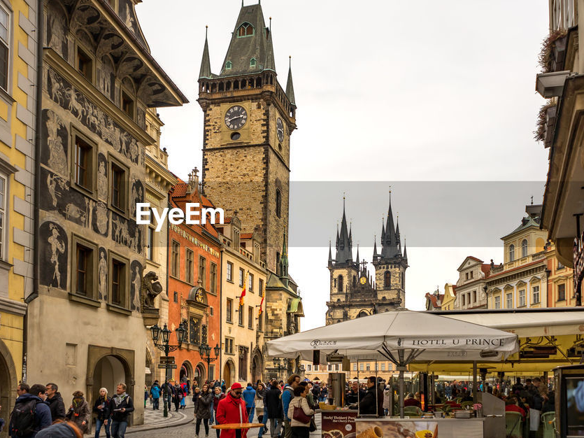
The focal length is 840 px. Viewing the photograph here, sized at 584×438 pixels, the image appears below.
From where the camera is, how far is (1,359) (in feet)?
58.4

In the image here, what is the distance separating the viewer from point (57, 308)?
2077 centimetres

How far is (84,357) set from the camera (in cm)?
2244

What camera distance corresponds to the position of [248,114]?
78.4 meters

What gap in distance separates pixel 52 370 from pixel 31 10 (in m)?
8.75

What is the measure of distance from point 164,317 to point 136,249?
16451 millimetres

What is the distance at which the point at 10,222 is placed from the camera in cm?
1847

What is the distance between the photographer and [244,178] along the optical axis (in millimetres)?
76045

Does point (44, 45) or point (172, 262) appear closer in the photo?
point (44, 45)

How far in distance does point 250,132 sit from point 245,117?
1881 mm

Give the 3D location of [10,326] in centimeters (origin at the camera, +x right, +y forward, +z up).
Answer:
(-615, 1821, -235)

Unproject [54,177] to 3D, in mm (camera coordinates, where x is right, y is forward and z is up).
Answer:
(-5926, 20843, 1040)

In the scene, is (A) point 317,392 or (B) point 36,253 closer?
(B) point 36,253

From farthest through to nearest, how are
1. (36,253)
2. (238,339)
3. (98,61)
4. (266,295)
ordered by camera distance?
1. (266,295)
2. (238,339)
3. (98,61)
4. (36,253)

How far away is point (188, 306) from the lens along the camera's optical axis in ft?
156

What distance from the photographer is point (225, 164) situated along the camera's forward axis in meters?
77.4

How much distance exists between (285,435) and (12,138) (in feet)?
29.5

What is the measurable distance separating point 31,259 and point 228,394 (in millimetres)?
8149

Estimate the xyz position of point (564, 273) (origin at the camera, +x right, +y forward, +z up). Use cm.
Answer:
(1804, 5718, -360)

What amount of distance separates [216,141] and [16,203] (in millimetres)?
60300

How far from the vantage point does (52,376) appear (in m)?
20.4

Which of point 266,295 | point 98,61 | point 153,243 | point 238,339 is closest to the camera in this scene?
point 98,61

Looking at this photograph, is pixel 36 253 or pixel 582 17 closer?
pixel 582 17
